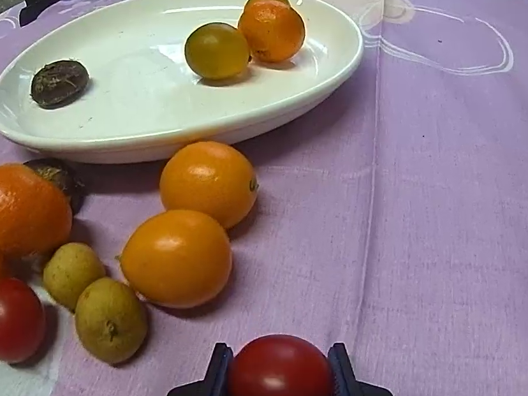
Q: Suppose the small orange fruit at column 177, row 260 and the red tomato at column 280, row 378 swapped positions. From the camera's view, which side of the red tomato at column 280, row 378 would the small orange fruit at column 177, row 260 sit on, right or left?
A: Right
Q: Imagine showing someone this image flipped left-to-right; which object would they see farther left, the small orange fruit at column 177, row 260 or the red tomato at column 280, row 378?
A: The red tomato
